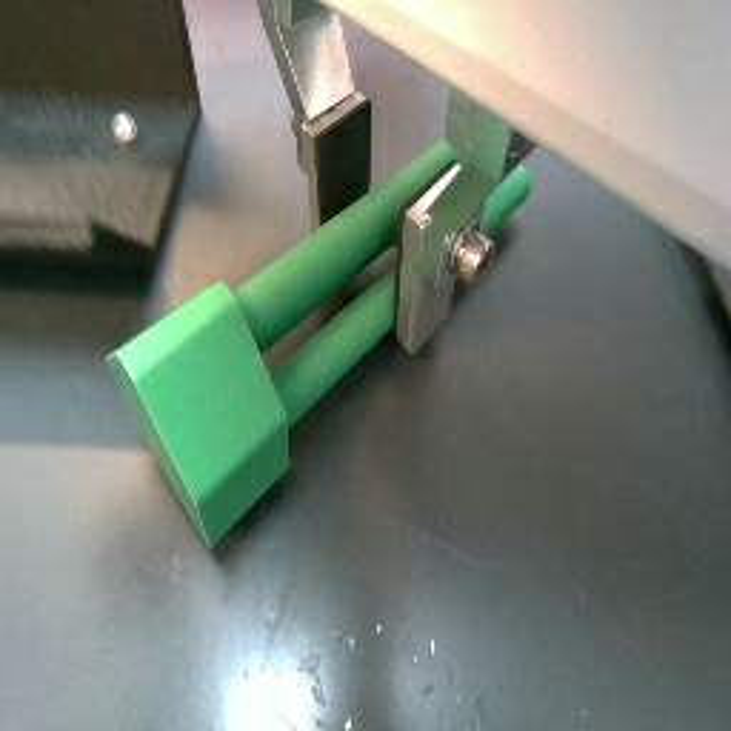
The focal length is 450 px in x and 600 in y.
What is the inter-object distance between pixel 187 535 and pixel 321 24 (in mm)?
115

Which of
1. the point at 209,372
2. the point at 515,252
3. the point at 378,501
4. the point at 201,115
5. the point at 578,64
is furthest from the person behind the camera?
the point at 201,115

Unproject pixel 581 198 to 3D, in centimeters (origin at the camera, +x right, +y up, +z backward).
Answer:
(9.7, 5.5, -19.2)

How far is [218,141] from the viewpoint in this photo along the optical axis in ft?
0.647

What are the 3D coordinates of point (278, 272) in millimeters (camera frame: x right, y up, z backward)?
(-22, 19, -123)

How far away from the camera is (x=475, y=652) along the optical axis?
0.358ft

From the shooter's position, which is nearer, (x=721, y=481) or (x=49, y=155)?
(x=721, y=481)

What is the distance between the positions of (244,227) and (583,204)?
0.470ft

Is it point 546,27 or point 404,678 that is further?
point 404,678

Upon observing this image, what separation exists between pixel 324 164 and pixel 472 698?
4.74 inches

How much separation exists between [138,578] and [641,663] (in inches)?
5.01

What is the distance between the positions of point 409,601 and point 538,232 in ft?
0.408

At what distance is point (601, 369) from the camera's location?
150mm

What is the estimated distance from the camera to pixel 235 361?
0.108 meters

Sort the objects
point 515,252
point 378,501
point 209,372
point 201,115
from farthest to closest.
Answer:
point 201,115, point 515,252, point 378,501, point 209,372

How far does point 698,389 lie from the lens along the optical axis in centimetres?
14.9

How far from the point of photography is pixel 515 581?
0.117 metres

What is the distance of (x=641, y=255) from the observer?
0.583 ft

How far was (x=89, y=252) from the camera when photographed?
130 millimetres

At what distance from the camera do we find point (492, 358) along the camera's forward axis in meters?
0.150

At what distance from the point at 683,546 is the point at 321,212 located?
0.133 metres

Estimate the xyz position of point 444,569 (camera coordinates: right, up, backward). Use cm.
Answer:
(2.3, -4.1, -11.8)
